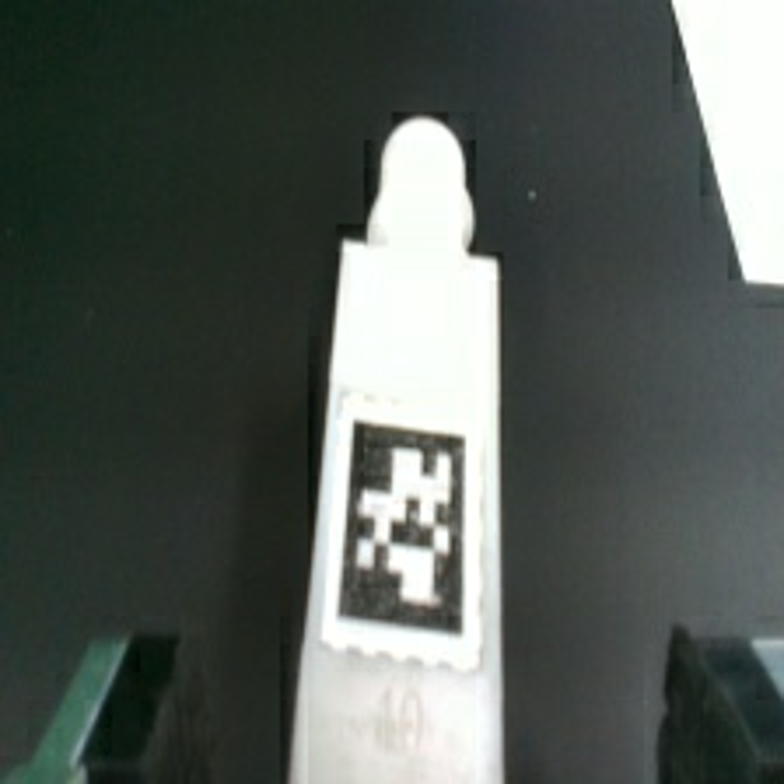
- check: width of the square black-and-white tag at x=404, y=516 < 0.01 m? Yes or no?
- No
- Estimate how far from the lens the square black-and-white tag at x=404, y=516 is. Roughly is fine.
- 0.09 m
